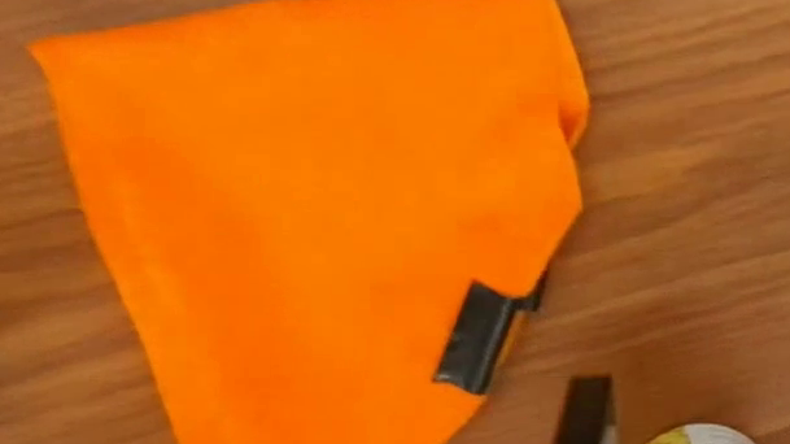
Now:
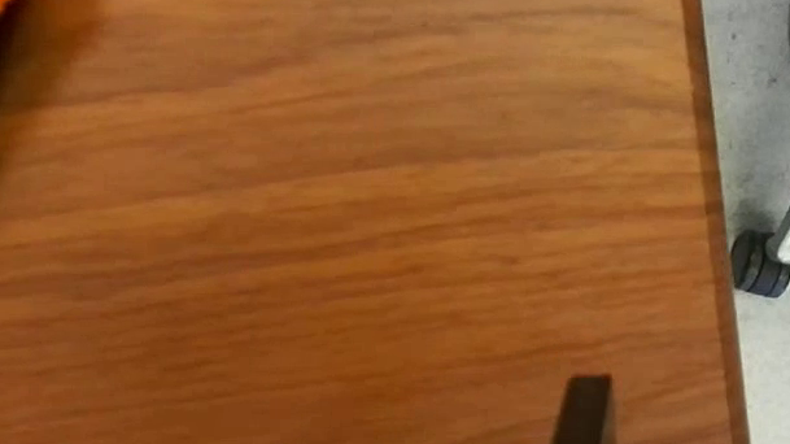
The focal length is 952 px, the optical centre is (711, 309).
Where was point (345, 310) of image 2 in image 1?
[728, 340]
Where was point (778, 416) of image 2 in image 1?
out of view
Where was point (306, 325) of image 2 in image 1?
[708, 350]
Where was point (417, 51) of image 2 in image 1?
[761, 193]
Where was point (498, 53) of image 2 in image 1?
out of view
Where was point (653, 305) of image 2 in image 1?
out of view
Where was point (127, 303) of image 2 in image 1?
[618, 349]
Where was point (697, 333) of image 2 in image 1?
out of view
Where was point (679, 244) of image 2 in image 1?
out of view
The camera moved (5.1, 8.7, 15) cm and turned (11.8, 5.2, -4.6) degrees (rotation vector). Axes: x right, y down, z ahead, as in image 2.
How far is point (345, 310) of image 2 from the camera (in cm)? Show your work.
In image 1: (728, 340)
Lens distortion: small
Without the rotation = (728, 340) rotated by (-11.8, -5.2, 4.6) degrees = (630, 539)
Disparity in x = 630 - 345 = 285 px
Pixels from centre = 630 - 711 = -81 px
Depth = (focal length * move right - pixels from centre * move ahead) / disparity = (952 * 5.1 - (-81) * 15) / 285 = (4855.2 - (-1215)) / 285 = 6070.2 / 285 = 21.3 cm
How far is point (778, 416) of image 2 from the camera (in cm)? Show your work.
In image 1: out of view, so can't triangulate
Depth ~ 106.7 cm
